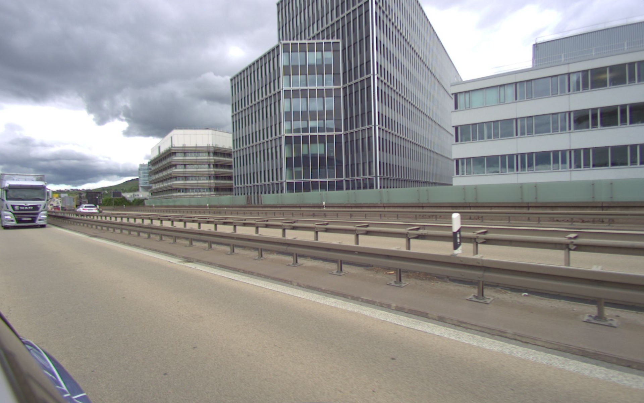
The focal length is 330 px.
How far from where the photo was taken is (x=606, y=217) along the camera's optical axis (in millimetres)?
14553

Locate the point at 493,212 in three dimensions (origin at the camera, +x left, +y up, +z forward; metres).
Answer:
(-9.32, -0.64, 17.67)

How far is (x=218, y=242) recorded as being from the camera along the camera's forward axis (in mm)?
9166

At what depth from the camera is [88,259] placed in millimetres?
9969

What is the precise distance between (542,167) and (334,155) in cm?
3303

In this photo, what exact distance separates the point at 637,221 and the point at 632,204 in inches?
31.0

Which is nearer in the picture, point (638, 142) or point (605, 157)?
point (638, 142)

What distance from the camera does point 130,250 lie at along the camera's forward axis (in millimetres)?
11750

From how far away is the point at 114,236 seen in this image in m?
16.5

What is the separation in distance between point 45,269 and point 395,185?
59835 mm

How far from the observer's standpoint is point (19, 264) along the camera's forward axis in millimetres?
9121

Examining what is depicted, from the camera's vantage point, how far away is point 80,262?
9.32 metres

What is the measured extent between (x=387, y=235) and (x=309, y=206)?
856 inches

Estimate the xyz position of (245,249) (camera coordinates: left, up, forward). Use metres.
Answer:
(2.09, -1.40, 9.79)

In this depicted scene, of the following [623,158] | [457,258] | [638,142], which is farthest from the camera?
[623,158]

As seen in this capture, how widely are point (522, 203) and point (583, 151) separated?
21.3m

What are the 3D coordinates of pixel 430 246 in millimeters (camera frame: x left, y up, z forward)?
(-3199, -1257, 9405)

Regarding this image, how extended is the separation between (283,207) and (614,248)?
28086 millimetres

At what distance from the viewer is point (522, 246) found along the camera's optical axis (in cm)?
585

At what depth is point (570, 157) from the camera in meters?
33.0

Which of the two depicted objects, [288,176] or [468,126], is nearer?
[468,126]

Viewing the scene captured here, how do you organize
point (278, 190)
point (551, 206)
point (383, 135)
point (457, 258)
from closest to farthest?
1. point (457, 258)
2. point (551, 206)
3. point (383, 135)
4. point (278, 190)

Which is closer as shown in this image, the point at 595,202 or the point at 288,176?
the point at 595,202
